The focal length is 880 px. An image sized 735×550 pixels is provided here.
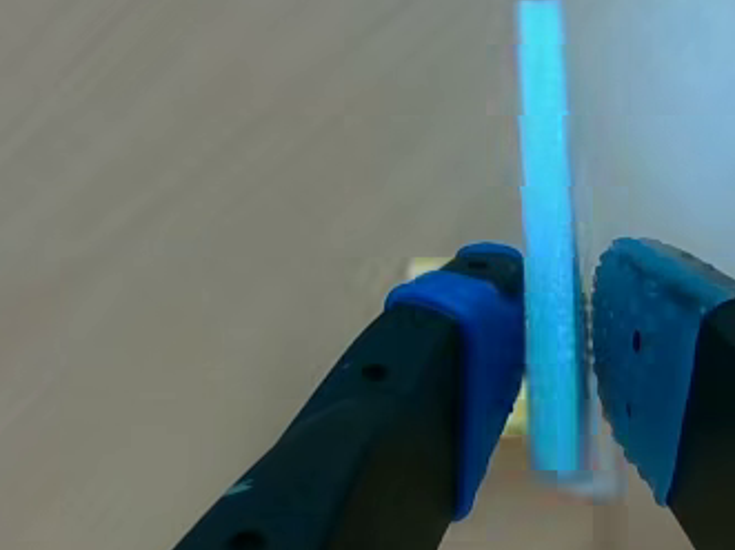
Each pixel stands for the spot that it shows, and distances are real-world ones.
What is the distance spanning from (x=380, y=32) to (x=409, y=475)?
0.148 meters

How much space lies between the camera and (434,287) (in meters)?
0.111

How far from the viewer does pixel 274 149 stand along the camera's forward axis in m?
0.219

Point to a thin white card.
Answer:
(540, 167)

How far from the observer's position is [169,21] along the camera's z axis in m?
0.245

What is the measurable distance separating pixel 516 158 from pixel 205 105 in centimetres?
8.6

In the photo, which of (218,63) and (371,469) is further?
(218,63)

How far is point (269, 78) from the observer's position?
226mm

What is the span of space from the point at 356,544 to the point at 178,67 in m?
0.187

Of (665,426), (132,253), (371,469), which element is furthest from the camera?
(132,253)

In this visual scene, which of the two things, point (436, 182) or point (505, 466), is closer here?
point (505, 466)

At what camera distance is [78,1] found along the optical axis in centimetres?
26.2

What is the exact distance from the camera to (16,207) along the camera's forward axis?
0.810 feet

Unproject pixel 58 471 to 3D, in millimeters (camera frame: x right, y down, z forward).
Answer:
(-71, 46, 218)

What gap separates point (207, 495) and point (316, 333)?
0.139ft

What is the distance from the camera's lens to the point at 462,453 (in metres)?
0.111

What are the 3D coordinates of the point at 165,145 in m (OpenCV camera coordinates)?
(-0.051, -0.034, 0.233)

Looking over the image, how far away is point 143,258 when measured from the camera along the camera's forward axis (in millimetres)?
225
